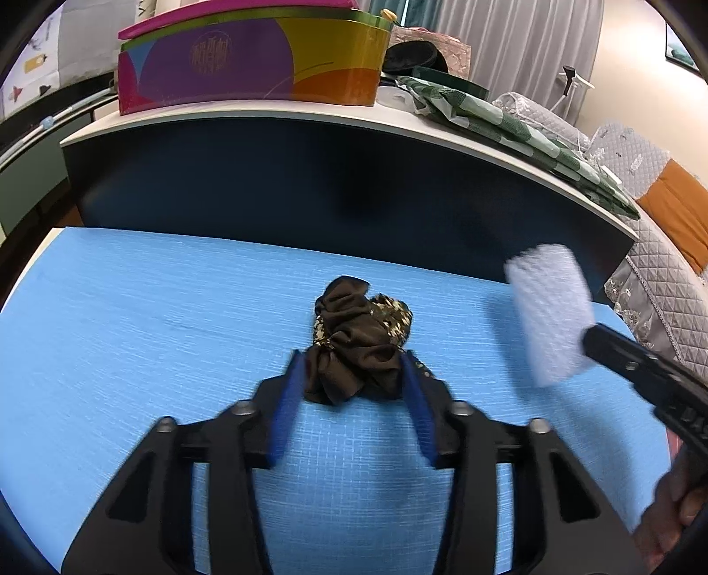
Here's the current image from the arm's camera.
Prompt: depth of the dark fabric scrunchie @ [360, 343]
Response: Estimated at 11.0cm.

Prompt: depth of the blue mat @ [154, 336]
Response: Estimated at 12.6cm.

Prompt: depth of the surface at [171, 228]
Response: Estimated at 19.3cm.

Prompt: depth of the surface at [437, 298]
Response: Estimated at 18.5cm.

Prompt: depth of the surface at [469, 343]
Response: Estimated at 16.3cm.

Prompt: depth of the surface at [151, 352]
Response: Estimated at 11.9cm.

